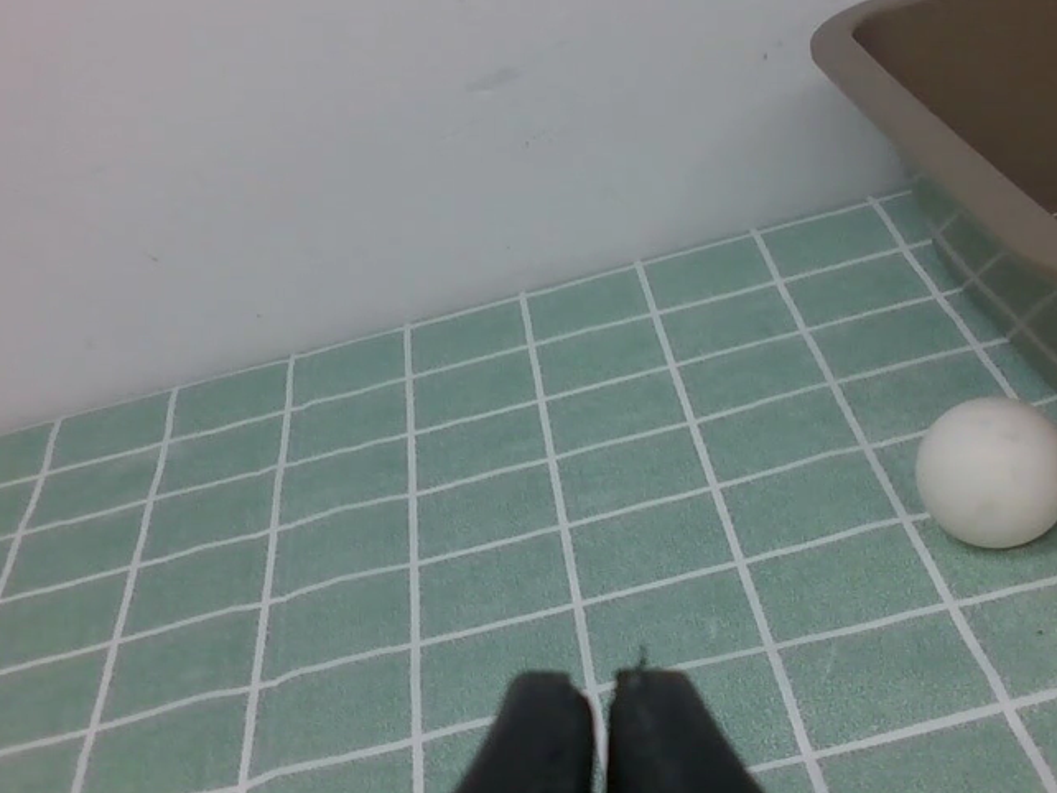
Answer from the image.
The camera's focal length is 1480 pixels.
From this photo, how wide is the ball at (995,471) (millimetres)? Roughly 40 millimetres.
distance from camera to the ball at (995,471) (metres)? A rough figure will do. I'd say 0.38 metres.
